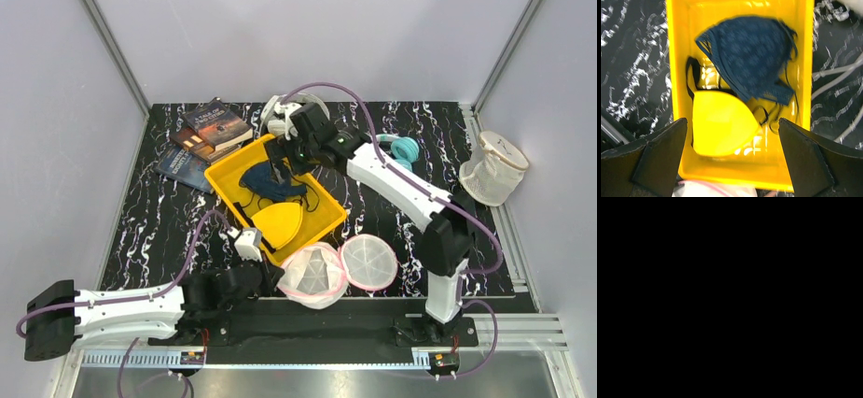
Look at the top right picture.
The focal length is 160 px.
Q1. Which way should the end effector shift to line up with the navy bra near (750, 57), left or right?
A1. right

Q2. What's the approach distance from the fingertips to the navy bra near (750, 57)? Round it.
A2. 5 inches

